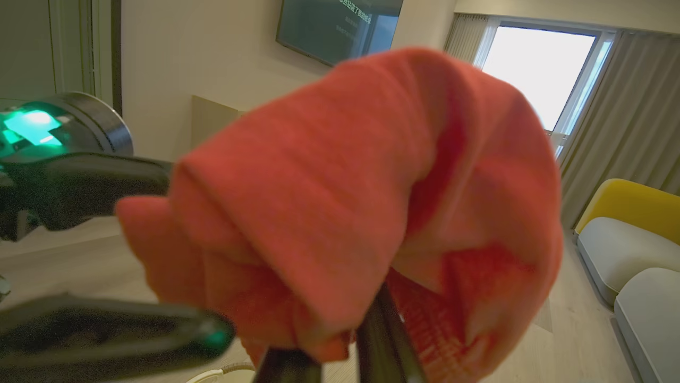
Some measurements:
more distant of point (467, 53) / point (180, 113) - point (467, 53)
viewer distance to point (135, 292) - 0.7 meters
depth of point (550, 306) - 1.2 meters
depth reading for point (609, 276) - 1.4 meters
